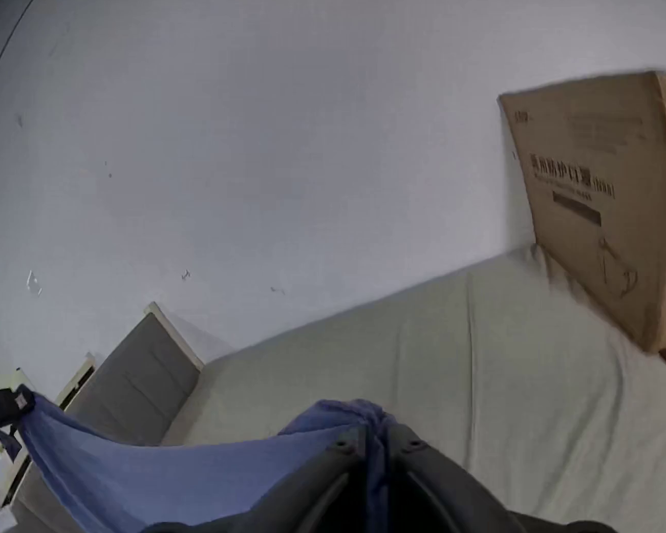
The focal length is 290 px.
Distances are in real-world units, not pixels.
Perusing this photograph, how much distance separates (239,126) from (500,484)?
1090 millimetres

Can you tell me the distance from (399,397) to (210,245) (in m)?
0.833

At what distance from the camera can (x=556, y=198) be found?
0.595 meters

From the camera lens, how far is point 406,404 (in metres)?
0.542

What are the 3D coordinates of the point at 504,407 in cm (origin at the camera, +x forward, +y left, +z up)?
(41.4, -30.5, -24.9)

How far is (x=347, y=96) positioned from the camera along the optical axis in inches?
30.31

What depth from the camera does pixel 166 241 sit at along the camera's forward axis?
1041mm

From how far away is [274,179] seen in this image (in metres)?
0.901

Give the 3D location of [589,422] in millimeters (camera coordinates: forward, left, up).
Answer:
(291, -410, -240)

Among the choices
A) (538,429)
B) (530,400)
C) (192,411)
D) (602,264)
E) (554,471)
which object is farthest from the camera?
(192,411)

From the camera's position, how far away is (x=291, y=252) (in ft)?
3.268

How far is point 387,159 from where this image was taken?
83.0 centimetres

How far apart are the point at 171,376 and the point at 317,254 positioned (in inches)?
31.96

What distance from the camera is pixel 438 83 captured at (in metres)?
0.711

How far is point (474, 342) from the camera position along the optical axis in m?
0.593

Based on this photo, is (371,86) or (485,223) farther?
(485,223)

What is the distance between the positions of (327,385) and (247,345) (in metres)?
0.598

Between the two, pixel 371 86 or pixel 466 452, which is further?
pixel 371 86

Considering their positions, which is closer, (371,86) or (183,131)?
(371,86)

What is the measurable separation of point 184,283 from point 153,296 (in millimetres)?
212

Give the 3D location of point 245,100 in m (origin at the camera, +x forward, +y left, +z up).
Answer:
(0.806, 0.283, 0.521)

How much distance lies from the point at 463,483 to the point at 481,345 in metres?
0.609

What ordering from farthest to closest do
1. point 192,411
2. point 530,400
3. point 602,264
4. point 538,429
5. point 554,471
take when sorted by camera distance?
1. point 192,411
2. point 602,264
3. point 530,400
4. point 538,429
5. point 554,471
